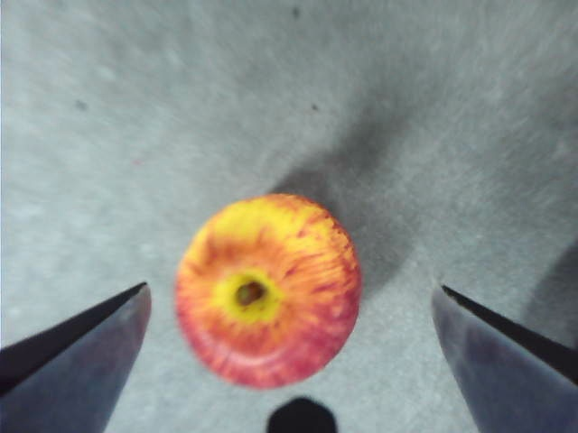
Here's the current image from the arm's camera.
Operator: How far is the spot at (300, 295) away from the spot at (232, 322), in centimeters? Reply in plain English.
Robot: Taking depth into account, the spot at (300, 295) and the spot at (232, 322) are 2.7 centimetres apart.
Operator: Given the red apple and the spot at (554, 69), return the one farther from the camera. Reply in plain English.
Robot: Of the red apple and the spot at (554, 69), the more remote from the camera is the spot at (554, 69).
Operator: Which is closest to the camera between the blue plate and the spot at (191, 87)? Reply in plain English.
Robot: I can't see the blue plate here.
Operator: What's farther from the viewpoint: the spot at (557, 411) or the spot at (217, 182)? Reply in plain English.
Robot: Of the two, the spot at (557, 411) and the spot at (217, 182), the farther is the spot at (217, 182).
